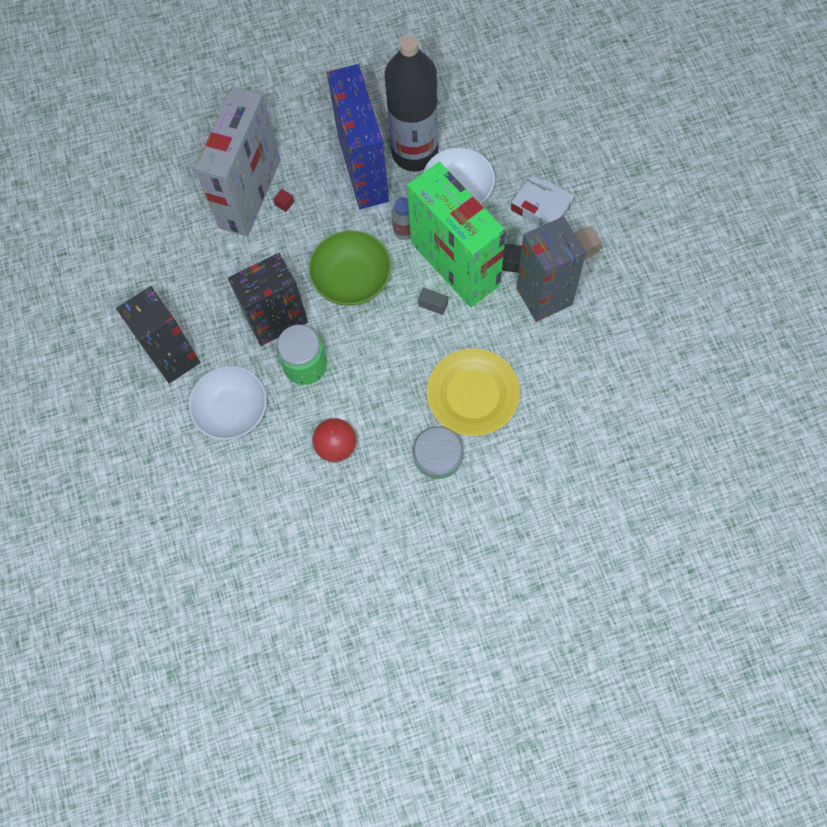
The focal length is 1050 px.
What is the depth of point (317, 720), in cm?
165.2
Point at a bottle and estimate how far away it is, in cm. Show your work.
Position in the image: (412, 106)
Opposite edges: (387, 104), (437, 101)
Size in pixels = sqrt((437 - 387)^2 + (104 - 101)^2) = 50 px
True size ≈ 8.5 cm
Distance = focal length * true size / size in pixels = 1050 * 8.5 / 50 = 178.5 cm
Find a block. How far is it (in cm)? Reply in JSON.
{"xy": [432, 301], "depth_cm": 184.5}
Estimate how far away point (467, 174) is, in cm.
196.0
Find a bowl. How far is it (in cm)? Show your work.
Position in the image: (227, 403)
Opposite edges: (200, 430), (254, 375)
Size in pixels = sqrt((254 - 200)^2 + (430 - 375)^2) = 77 px
True size ≈ 13.2 cm
Distance = focal length * true size / size in pixels = 1050 * 13.2 / 77 = 180.0 cm
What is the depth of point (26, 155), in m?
2.010
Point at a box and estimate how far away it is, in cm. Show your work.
Position in the image: (238, 161)
Opposite edges: (215, 216), (264, 101)
Size in pixels = sqrt((264 - 215)^2 + (216 - 101)^2) = 125 px
True size ≈ 22.1 cm
Distance = focal length * true size / size in pixels = 1050 * 22.1 / 125 = 185.6 cm
